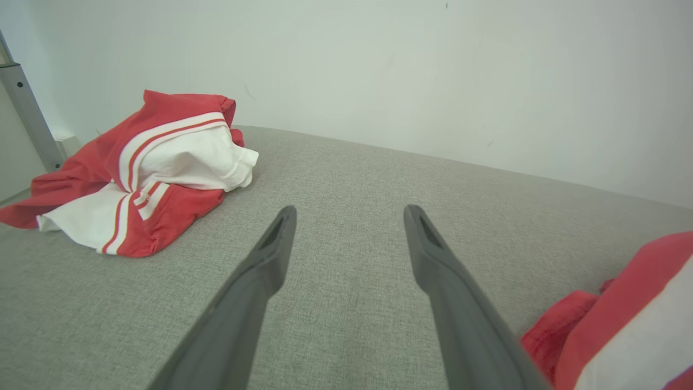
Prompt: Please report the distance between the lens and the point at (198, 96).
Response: That's 29.9 cm.

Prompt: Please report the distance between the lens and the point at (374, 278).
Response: That's 22.1 cm.

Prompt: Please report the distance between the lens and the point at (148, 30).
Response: That's 57.1 cm.

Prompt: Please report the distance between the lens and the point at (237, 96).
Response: That's 62.4 cm.

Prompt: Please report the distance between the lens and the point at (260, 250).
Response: That's 8.4 cm.

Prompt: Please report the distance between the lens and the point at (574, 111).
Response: That's 54.5 cm.

